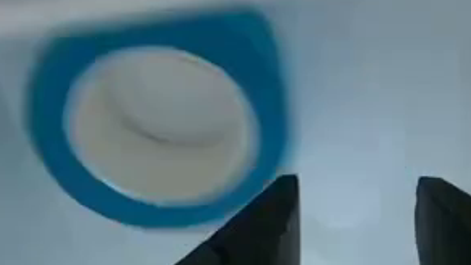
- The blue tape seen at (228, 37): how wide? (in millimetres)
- About 73 millimetres across.
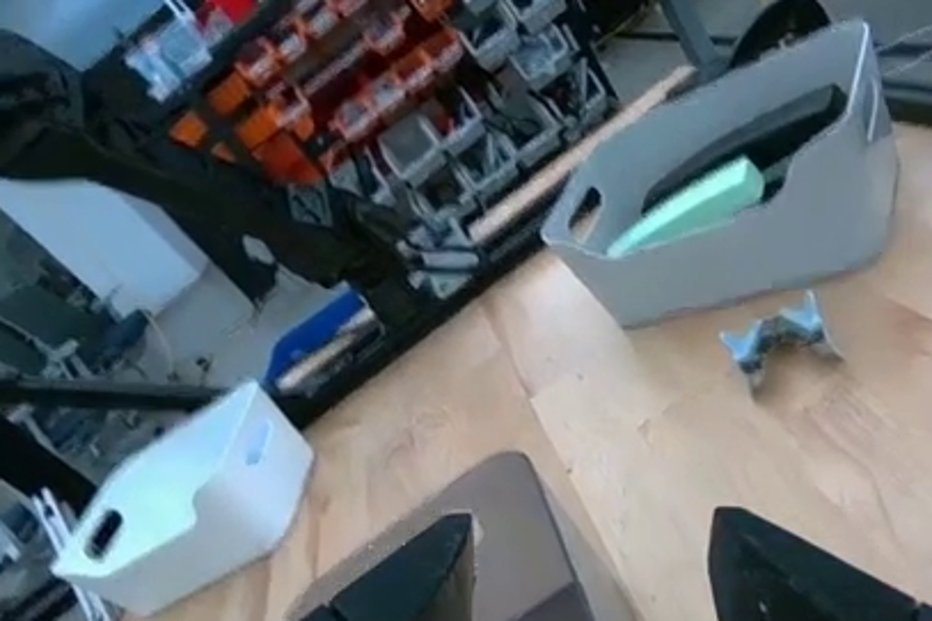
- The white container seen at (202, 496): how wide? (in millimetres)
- About 212 millimetres across.
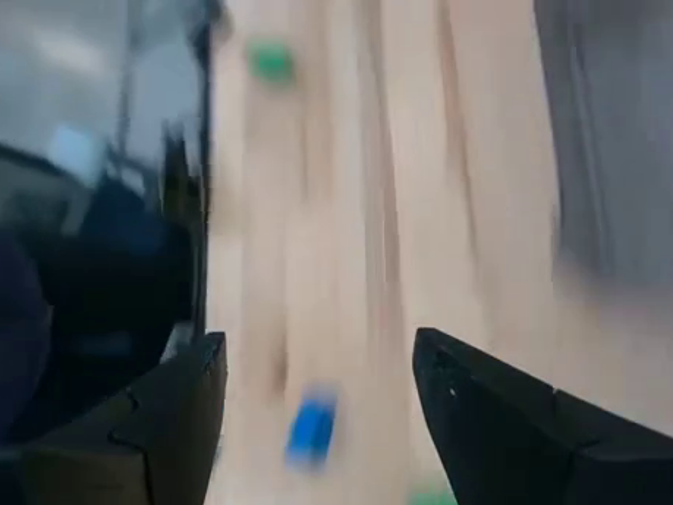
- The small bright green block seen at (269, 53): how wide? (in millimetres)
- About 38 millimetres across.
